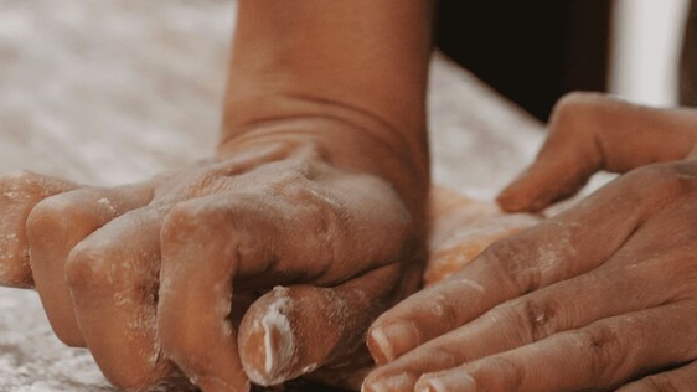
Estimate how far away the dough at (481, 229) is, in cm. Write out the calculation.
Edges: (431, 217), (543, 217)
True span ~ 3.3 cm
Span in pixels = 543 - 431 = 112 px
Focal length ~ 3180 px
Depth = focal length * true span / span in pixels = 3180 * 3.3 / 112 = 93.7 cm
